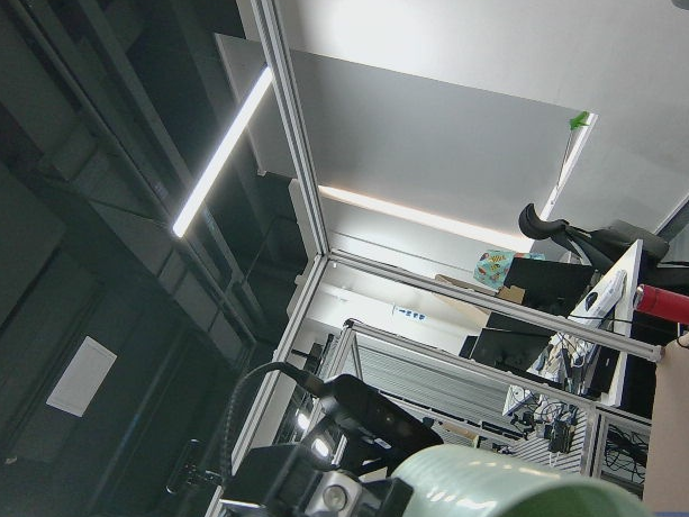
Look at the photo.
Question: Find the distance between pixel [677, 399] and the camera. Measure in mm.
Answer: ~1162 mm

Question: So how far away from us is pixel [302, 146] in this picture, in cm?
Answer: ~107.4 cm

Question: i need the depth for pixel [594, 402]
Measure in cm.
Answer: ~186.7 cm

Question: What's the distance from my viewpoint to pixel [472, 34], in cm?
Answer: ~301.7 cm

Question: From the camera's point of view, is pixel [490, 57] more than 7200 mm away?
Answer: no

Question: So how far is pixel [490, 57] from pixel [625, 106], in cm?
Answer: ~83.8 cm

